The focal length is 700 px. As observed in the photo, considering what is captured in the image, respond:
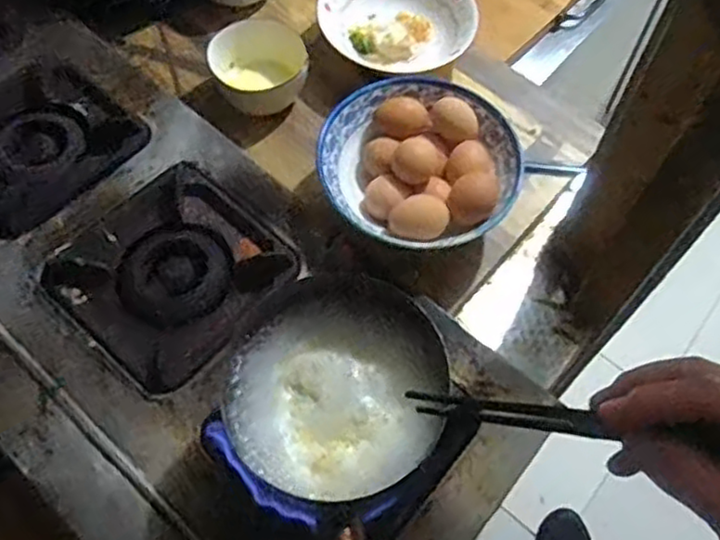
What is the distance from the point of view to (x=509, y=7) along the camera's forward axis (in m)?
0.90

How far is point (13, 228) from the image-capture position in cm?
66.2

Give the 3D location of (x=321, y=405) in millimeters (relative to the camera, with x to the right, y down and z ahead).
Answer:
(-28, 102, 553)

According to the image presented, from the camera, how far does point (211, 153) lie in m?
0.71

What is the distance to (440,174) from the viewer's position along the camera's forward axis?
2.215 feet

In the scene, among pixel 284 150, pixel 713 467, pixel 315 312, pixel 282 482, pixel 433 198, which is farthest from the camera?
pixel 284 150

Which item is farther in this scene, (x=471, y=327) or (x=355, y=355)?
(x=471, y=327)

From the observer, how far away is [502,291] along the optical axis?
27.49 inches

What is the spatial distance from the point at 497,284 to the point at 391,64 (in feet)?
0.94

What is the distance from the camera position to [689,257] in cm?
190.7

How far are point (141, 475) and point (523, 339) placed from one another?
349mm

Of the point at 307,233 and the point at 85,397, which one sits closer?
the point at 85,397

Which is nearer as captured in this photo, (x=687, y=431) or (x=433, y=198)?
(x=687, y=431)

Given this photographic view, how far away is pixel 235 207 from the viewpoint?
685 millimetres

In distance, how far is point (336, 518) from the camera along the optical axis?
19.58 inches

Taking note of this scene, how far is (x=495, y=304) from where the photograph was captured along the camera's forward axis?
69.3 cm

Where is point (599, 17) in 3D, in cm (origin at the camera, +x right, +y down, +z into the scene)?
(33.3, -35.1, 93.1)

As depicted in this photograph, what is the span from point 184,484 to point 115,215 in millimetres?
259

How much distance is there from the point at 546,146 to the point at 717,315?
144.2 centimetres

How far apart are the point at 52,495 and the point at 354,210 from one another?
13.24 inches

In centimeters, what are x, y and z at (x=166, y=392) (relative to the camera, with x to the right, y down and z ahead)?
(-15.8, 9.8, 60.5)

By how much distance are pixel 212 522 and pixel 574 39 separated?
0.73 meters

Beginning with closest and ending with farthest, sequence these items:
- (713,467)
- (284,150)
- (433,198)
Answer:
(713,467), (433,198), (284,150)
